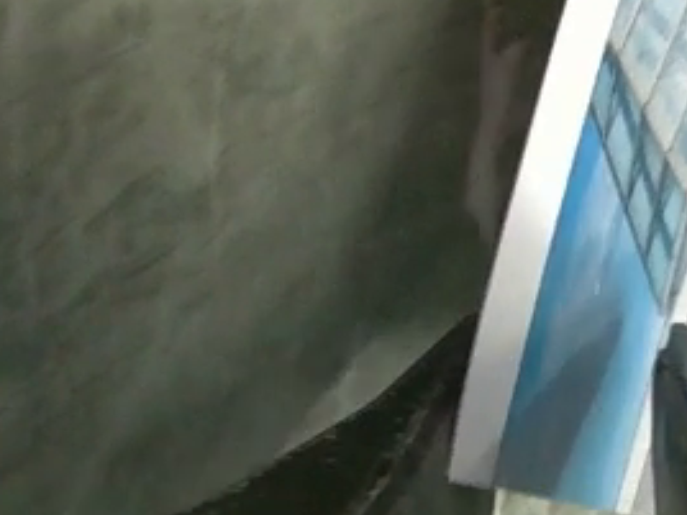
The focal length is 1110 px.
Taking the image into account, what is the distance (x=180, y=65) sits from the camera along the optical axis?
0.406ft

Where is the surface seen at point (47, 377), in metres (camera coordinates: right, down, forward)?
(-0.029, 0.012, 0.123)

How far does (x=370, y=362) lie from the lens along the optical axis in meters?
0.162

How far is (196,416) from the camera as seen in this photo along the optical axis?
14.0 cm

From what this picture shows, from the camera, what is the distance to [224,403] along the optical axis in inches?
5.63

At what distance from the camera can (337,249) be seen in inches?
5.93

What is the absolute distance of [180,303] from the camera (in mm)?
133

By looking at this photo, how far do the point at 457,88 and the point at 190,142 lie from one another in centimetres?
4.7

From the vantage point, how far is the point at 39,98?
11.3cm

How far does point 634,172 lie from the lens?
0.148 m

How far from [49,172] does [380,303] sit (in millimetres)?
57

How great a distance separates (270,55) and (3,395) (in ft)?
0.151

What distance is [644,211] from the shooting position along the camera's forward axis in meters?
0.155

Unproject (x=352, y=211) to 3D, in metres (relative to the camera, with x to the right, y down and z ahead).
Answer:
(0.002, -0.006, 0.151)

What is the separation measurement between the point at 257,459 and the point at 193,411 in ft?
0.048

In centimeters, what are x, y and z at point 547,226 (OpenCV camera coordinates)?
(2.4, -0.4, 12.9)
